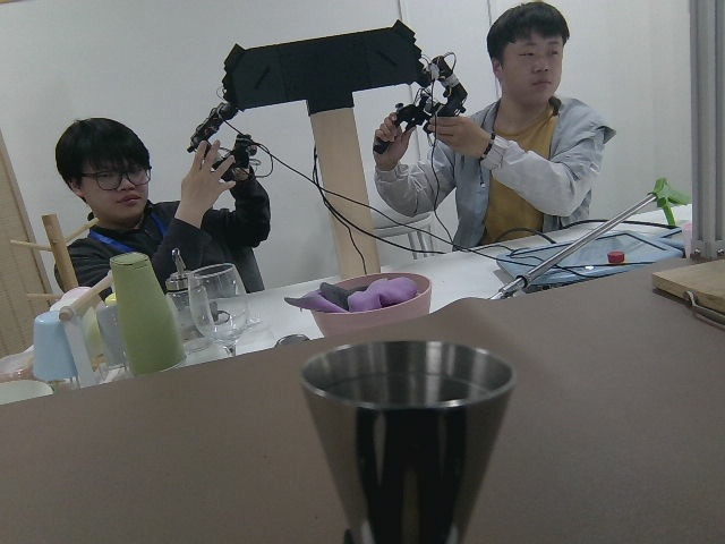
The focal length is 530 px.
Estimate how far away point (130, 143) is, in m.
1.240
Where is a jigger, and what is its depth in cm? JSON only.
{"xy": [409, 413], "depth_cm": 11.0}
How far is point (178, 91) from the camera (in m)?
2.297
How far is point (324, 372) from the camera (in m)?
0.139
